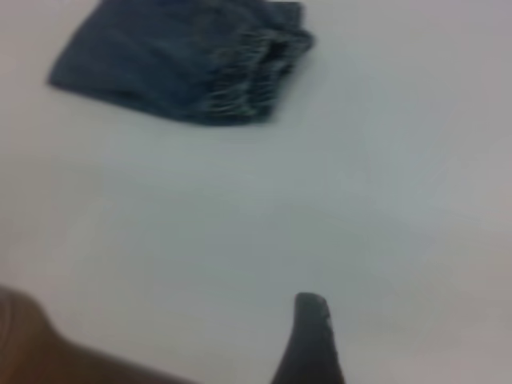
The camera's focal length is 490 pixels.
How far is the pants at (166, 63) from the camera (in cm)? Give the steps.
Physical size ≈ 27.8 cm
Opposite edges: (55, 63), (298, 63)
Size in pixels = 298 - 55 = 243 px
Depth = focal length · physical size / size in pixels = 490 · 27.8 / 243 = 56.1 cm
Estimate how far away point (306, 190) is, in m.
0.489
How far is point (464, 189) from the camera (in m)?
0.493
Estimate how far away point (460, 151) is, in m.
0.519
